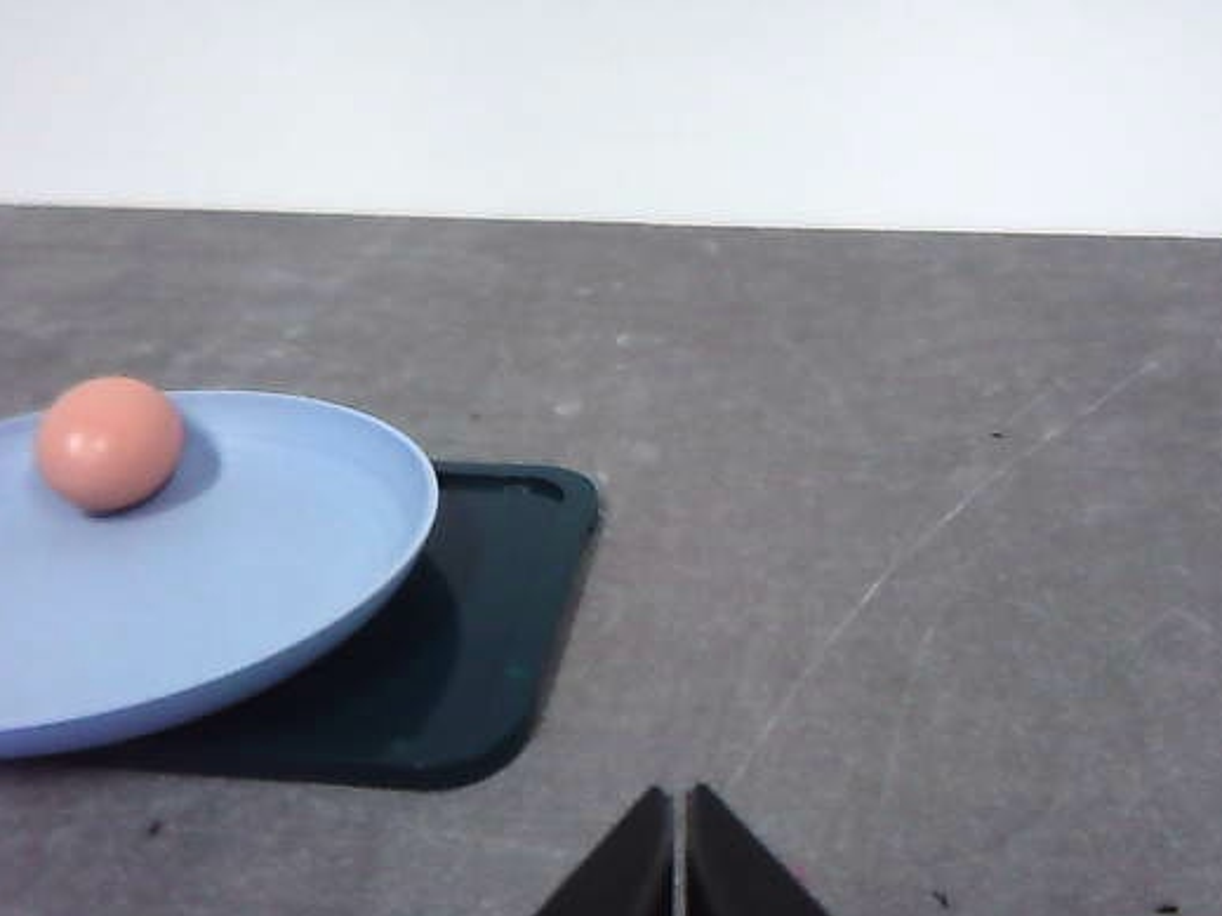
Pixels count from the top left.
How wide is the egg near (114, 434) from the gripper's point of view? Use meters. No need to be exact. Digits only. 0.05
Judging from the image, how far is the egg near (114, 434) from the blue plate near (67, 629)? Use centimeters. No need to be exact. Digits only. 7
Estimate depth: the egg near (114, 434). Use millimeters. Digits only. 364
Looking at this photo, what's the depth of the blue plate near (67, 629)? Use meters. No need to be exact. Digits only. 0.33
